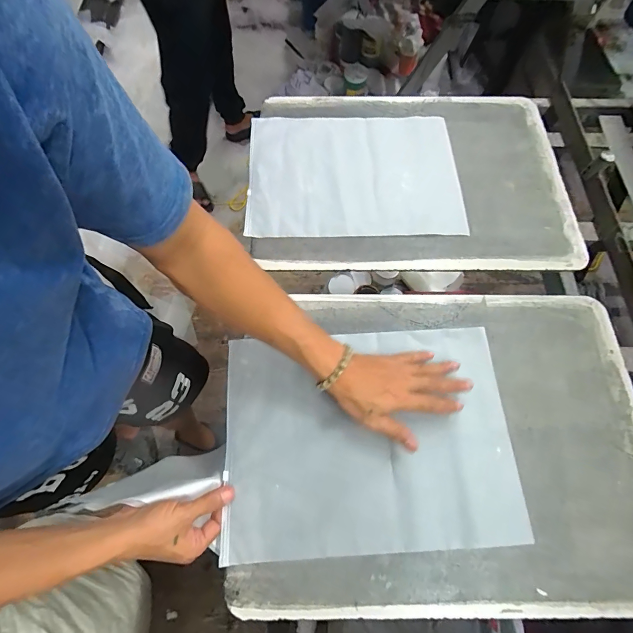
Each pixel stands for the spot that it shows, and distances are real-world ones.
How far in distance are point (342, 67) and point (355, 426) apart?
67.03 inches

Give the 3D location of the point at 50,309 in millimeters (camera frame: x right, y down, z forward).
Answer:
(-194, -5, 260)

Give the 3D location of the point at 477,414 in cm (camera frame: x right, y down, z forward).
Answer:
(21.4, 13.0, 47.5)

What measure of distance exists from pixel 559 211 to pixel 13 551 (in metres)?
0.851

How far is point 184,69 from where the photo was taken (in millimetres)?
1103

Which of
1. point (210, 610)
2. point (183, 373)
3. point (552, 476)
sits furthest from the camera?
point (210, 610)

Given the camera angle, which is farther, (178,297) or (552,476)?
(178,297)

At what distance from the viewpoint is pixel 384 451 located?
466 millimetres

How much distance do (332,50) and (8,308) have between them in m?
2.017

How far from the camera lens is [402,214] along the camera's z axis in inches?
24.15

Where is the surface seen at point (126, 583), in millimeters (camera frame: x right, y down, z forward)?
(-465, 654, 872)

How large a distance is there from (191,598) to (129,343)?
103.7 centimetres

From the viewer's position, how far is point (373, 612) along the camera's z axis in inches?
16.05

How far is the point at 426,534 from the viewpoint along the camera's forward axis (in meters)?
0.435

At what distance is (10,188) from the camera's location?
188mm

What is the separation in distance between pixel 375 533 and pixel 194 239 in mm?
403

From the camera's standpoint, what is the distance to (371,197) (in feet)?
2.078

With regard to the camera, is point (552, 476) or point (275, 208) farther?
point (275, 208)

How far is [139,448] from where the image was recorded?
3.662 feet

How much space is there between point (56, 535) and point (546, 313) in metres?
0.672

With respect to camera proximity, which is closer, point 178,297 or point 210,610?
point 210,610

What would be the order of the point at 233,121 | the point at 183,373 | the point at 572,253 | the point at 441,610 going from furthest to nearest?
the point at 233,121 → the point at 183,373 → the point at 572,253 → the point at 441,610

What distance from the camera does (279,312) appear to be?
0.414 m
